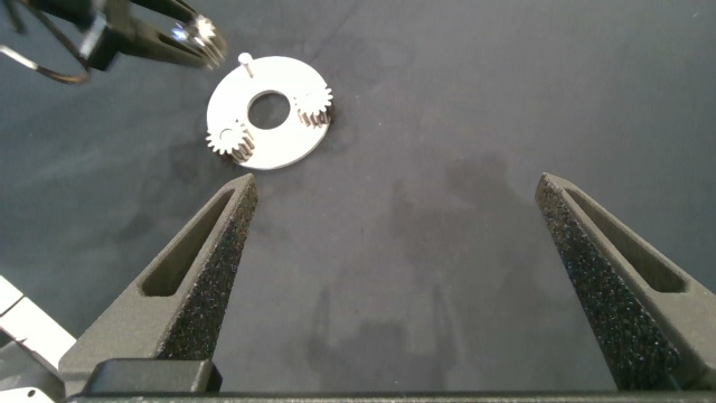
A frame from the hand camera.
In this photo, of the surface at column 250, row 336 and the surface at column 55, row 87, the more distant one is the surface at column 55, row 87.
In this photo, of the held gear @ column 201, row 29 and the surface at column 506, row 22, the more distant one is the surface at column 506, row 22.
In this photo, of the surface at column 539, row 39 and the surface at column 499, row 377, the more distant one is the surface at column 539, row 39.
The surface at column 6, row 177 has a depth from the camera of 40.0 cm.
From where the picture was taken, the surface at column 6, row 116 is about 42.4 cm away.
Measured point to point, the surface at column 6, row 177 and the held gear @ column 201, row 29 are 29.5 cm apart.
